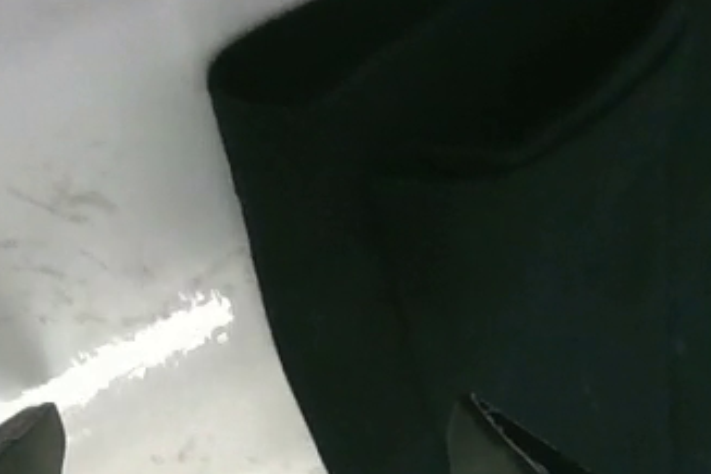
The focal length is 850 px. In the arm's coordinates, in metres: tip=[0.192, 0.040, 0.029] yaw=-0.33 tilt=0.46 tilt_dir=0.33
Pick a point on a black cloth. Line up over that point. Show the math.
Black cloth: at (592, 164)
Where the gripper would land: (209, 356)
Gap right in the picture ≈ 0.077 m
Gap up in the picture ≈ 0.031 m
Picture right, in the arm's axes = (cos(yaw), sin(yaw)) = (cos(-0.33), sin(-0.33)) = (0.946, -0.324)
Picture up, in the arm's axes = (-sin(yaw), cos(yaw)) = (0.324, 0.946)
Move = gap right × picture right + gap up × picture up = 0.077 × (0.946, -0.324) + 0.031 × (0.324, 0.946) = (0.083, 0.004) m
Target = tip + move = (0.192, 0.040) + (0.083, 0.004) = (0.275, 0.044) m
Distance to move = √(0.083² + 0.004²) = 0.083 m
Lined up before moving (within 0.02 m)? 0.083 ≥ 0.02, so no
